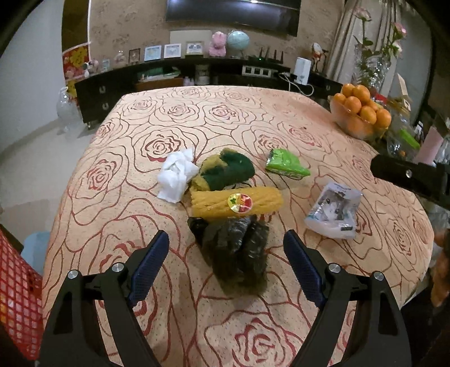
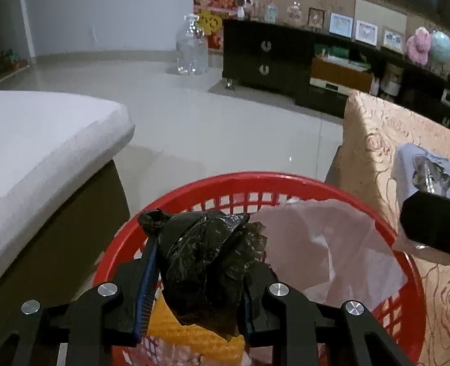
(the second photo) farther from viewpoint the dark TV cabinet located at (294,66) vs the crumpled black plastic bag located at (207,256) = the dark TV cabinet
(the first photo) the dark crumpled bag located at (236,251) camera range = 3.9 inches
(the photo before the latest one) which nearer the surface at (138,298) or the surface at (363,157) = the surface at (138,298)
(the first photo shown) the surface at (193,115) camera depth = 12.6 inches
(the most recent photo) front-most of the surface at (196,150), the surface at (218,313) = the surface at (218,313)
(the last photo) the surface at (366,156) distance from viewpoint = 14.9 inches
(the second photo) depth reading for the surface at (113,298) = 2.7 inches
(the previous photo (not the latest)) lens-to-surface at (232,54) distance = 43.2 inches
